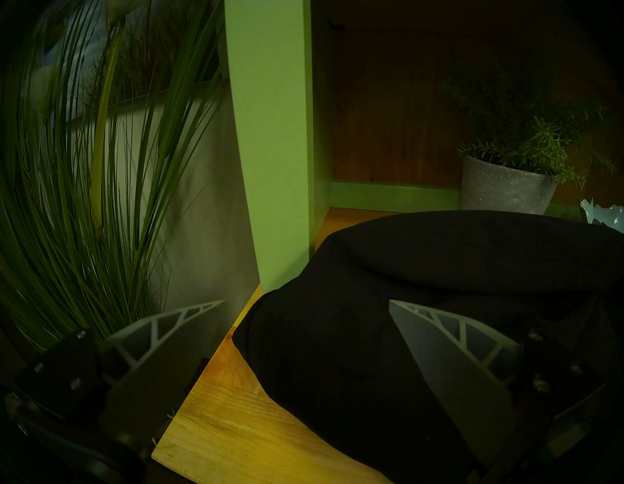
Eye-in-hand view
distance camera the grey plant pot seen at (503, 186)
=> I'd say 267 millimetres.
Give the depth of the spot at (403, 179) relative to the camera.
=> 423 millimetres.
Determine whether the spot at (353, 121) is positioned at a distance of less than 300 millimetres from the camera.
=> No
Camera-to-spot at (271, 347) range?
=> Depth: 152 millimetres.
